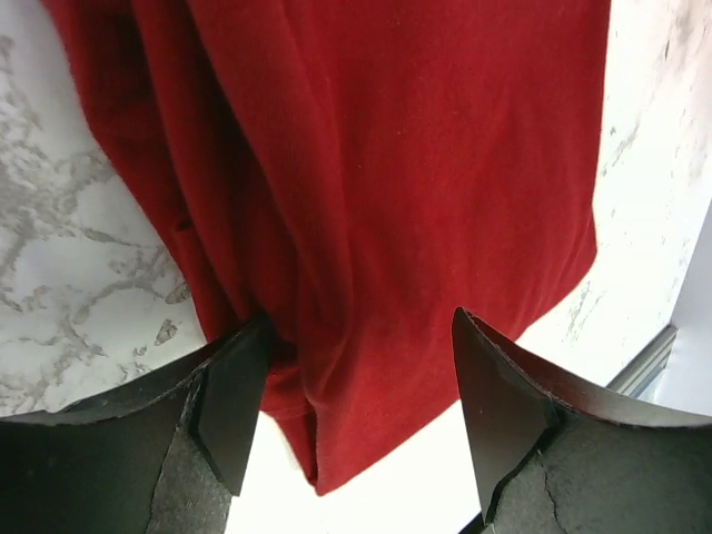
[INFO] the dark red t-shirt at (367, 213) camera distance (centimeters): 13.5
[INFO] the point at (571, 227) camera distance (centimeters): 21.6
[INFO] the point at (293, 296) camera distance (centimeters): 12.6
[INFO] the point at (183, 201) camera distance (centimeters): 11.6
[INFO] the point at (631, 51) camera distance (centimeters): 27.5
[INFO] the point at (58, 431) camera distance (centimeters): 5.1
